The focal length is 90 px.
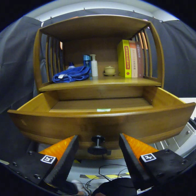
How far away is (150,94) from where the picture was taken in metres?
0.391

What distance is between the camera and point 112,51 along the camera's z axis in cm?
61.1

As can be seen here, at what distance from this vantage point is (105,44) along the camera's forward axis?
0.593m

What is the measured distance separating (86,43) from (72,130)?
73.0 centimetres

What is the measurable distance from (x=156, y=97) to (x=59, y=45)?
717 millimetres

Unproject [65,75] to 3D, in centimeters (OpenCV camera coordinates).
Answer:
(-16.8, -13.7, 43.1)

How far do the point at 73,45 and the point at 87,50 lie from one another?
0.141 m

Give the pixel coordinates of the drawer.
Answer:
(101,119)

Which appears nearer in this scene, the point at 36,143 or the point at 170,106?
the point at 170,106

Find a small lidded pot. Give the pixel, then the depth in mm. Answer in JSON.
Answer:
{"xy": [109, 70], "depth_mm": 579}

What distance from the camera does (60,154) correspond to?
0.263 ft

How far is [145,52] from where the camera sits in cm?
40.7

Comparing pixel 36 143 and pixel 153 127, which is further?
pixel 36 143

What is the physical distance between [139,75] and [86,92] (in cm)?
34.1

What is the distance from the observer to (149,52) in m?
0.358

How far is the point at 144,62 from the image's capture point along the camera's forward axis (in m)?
0.465

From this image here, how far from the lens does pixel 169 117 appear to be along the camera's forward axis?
141mm

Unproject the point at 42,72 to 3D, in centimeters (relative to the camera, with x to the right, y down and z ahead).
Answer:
(-67.3, -36.1, 90.1)

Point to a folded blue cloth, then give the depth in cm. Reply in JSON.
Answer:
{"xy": [71, 74], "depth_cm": 43.0}

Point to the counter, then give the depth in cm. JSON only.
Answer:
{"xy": [101, 83], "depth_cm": 33.9}
